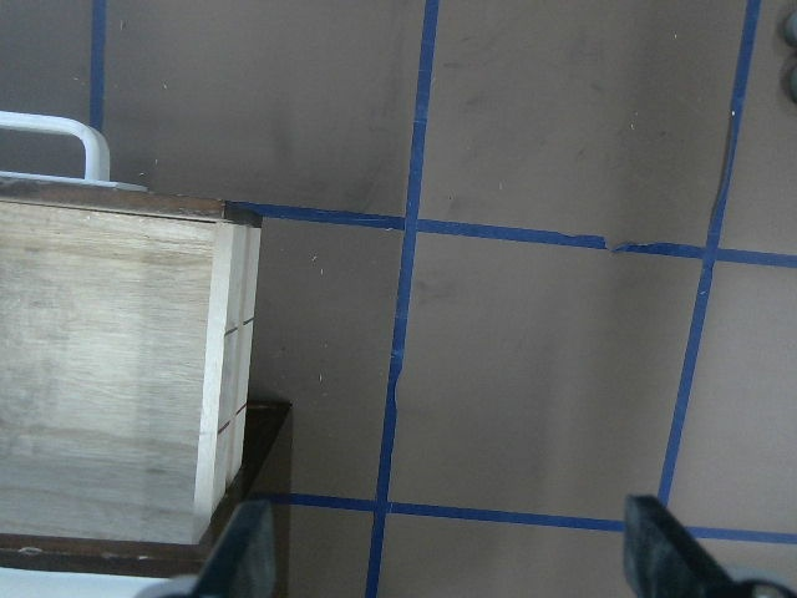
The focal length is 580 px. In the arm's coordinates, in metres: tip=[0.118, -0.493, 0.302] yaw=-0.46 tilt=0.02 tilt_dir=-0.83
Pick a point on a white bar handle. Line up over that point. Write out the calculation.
White bar handle: pixel (34, 123)
Going straight down, the gripper lands at: (412, 331)
Gap right in the image ≈ -0.194 m
Gap up in the image ≈ 0.137 m
Image right, in the arm's axes = (cos(yaw), sin(yaw)) = (cos(-0.46), sin(-0.46)) = (0.896, -0.444)
Image up, in the arm's axes = (-sin(yaw), cos(yaw)) = (0.444, 0.896)
Move = gap right · image right + gap up · image up = -0.194 · (0.896, -0.444) + 0.137 · (0.444, 0.896) = (-0.113, 0.209) m
Target = tip + move = (0.118, -0.493) + (-0.113, 0.209) = (0.005, -0.284) m
Distance to move = √((-0.113)² + 0.209²) = 0.238 m
Lined up before moving (within 0.02 m)? 0.238 ≥ 0.02, so no
